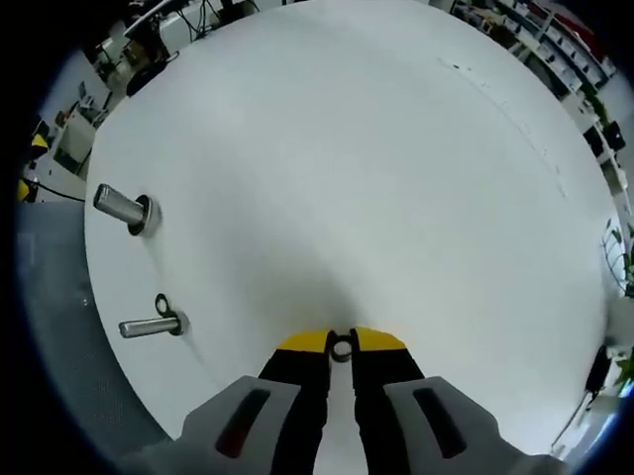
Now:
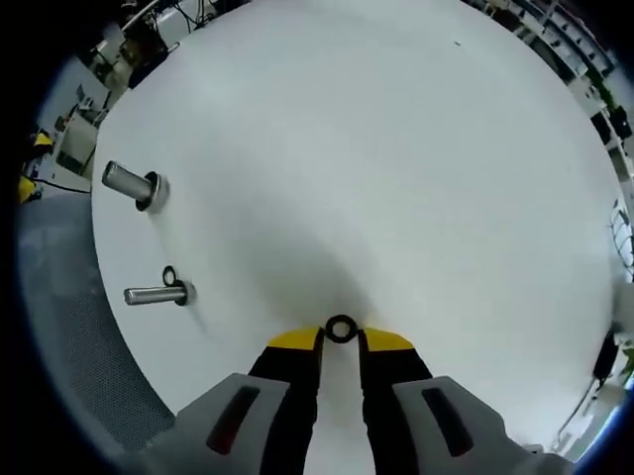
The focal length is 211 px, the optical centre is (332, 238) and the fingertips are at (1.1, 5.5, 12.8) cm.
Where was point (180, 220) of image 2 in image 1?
[174, 244]
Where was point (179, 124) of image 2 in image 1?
[174, 142]
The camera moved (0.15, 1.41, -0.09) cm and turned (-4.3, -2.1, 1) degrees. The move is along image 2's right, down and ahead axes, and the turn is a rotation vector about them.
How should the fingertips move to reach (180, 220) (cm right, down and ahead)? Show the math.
Same point in image 1: (174, 244)
Lens distortion: too large to triangulate
Depth by eye ≈ 14.0 cm
Right of the camera ≈ -12.4 cm
Down from the camera ≈ -1.5 cm
Offset = (right, down, depth) − fingertips = (-12.4, -1.5, 14.0) − (1.1, 5.5, 12.8) = (-13.5, -7.0, 1.2) cm
Would the fingertips close on that exact spot? no
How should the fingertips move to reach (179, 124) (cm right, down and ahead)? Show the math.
Same point in image 1: (174, 142)
Lens distortion: too large to triangulate
Depth by eye ≈ 15.8 cm
Right of the camera ≈ -16.5 cm
Down from the camera ≈ -12.4 cm
Offset = (right, down, depth) − fingertips = (-16.5, -12.4, 15.8) − (1.1, 5.5, 12.8) = (-17.6, -17.9, 3.0) cm
Would the fingertips close on that exact spot? no
